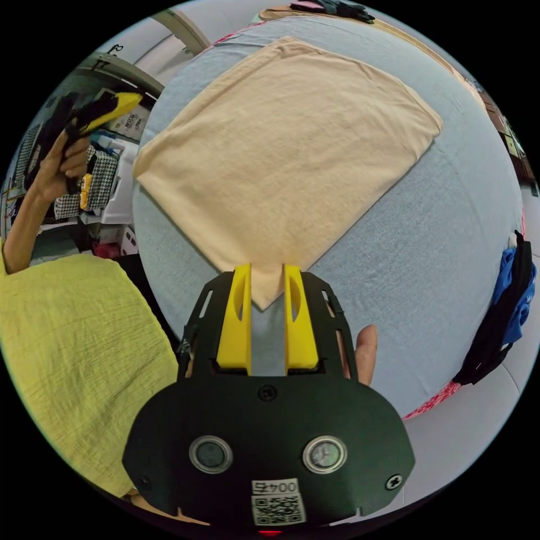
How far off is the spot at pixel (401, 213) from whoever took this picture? That's 17.8 centimeters.
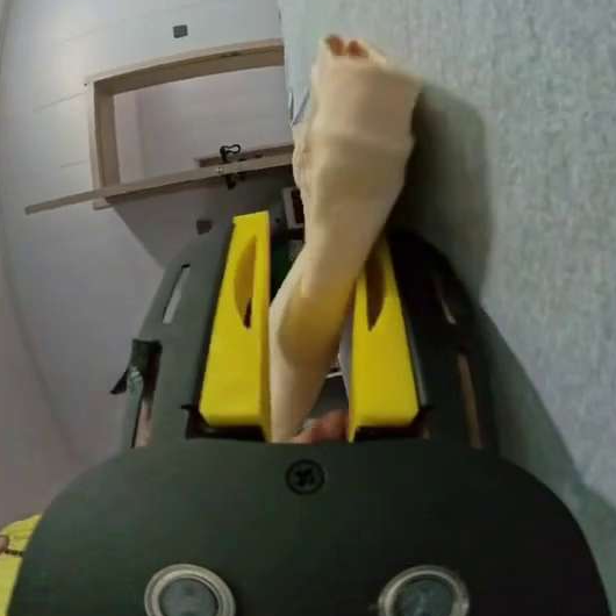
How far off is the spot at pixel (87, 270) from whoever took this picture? That's 230.0 centimeters.
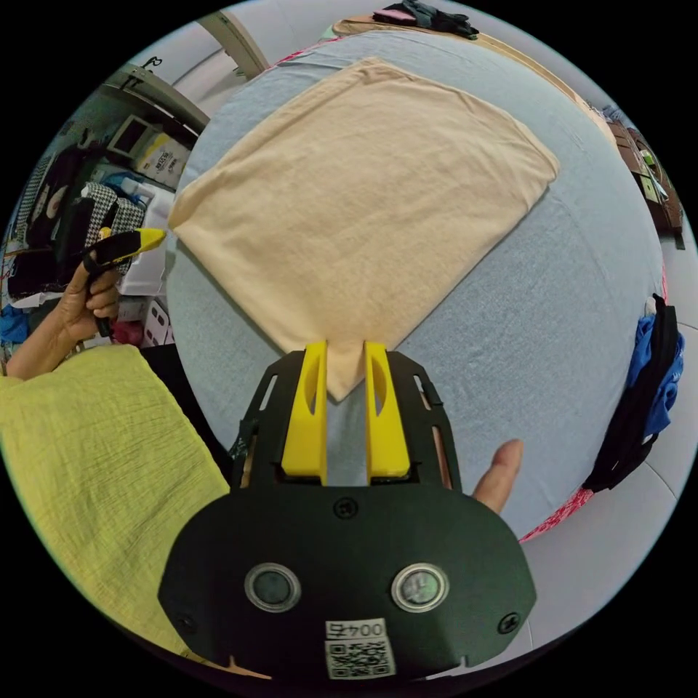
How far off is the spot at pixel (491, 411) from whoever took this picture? That's 23.2 centimeters.
